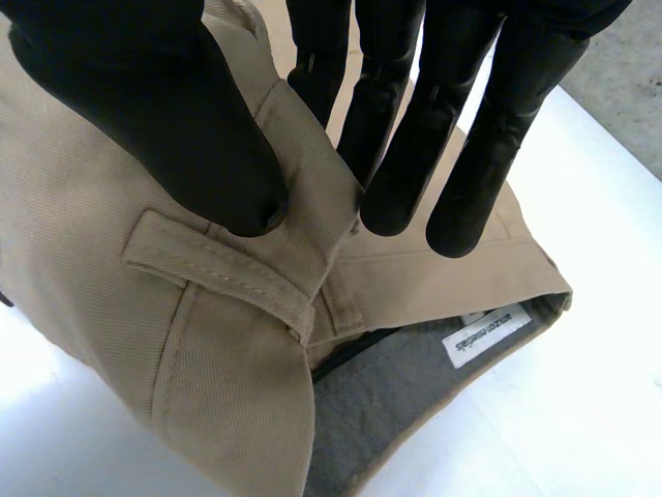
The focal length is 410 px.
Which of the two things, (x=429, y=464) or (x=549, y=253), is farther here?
(x=549, y=253)

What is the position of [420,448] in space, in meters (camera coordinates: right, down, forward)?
(0.043, 0.095, 0.188)

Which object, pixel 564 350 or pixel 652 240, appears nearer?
pixel 564 350

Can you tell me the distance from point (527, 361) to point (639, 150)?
1.623ft

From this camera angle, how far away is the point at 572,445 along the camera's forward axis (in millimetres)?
226

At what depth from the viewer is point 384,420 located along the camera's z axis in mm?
179

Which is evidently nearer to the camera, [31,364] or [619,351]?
[31,364]

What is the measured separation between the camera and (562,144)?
0.472 metres

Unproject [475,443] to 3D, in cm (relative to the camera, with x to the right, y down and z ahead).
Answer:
(7.4, 9.9, 20.2)

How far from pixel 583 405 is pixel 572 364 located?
1.02 inches

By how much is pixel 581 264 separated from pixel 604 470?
0.165 metres

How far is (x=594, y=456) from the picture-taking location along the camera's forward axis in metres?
0.228

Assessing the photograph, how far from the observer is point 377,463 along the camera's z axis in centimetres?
17.0

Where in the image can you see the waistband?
(301, 198)

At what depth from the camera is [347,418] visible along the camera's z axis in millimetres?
175

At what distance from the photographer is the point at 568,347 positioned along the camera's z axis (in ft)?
0.887

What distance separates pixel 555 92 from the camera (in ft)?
1.912

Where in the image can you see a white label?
[491,333]

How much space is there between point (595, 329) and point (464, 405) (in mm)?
150
